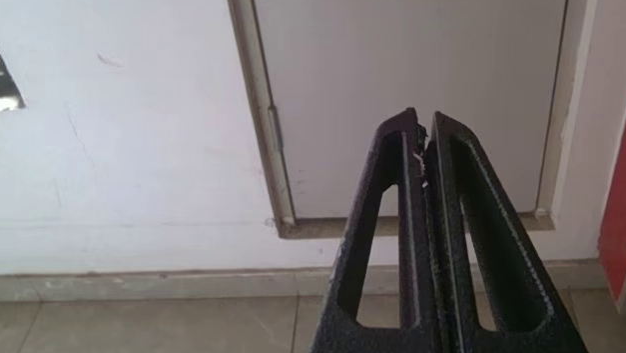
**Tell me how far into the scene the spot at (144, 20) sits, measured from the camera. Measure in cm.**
Its depth is about 106.6 cm.

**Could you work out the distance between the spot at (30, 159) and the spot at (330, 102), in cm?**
Roughly 59.6 cm in a straight line.

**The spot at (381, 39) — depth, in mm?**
1082 mm, roughly.

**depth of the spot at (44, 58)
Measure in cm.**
The spot at (44, 58) sits about 113.4 cm away.

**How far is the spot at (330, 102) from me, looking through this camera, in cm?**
The spot at (330, 102) sits about 118.1 cm away.

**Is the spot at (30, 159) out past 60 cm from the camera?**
Yes.

